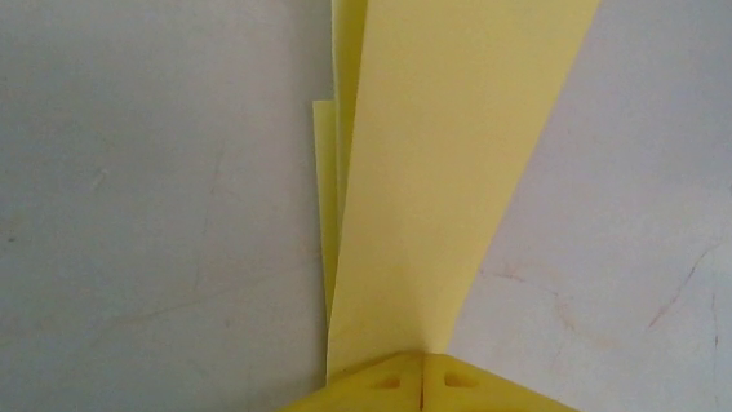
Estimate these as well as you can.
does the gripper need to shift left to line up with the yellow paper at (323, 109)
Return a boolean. true
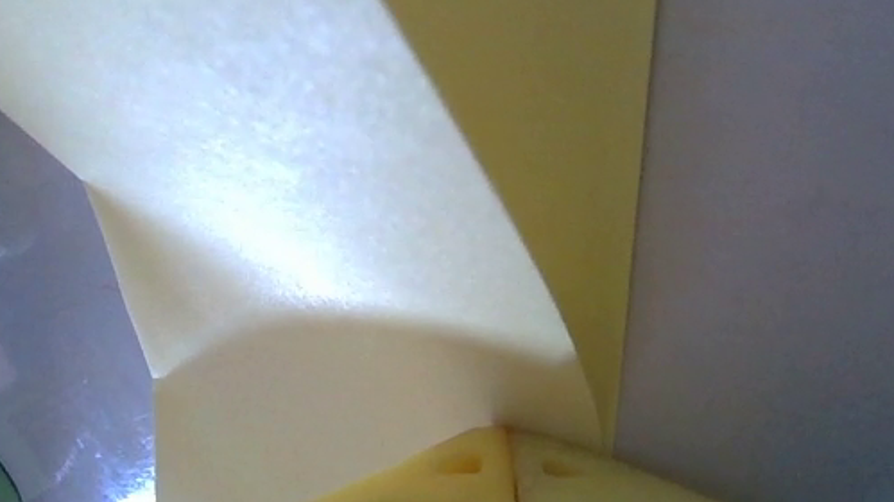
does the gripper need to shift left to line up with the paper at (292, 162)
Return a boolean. true
